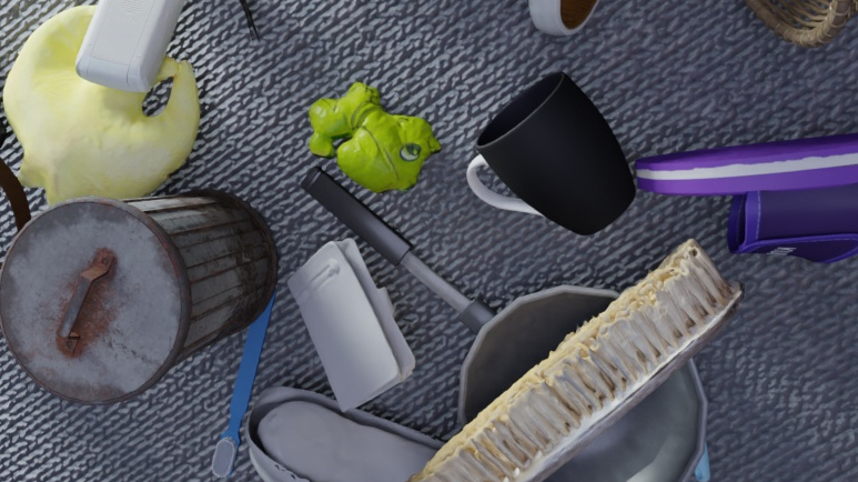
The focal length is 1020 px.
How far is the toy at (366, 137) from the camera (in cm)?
77.8
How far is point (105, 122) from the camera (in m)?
0.773
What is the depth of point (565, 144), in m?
0.698
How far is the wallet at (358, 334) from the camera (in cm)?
77.2
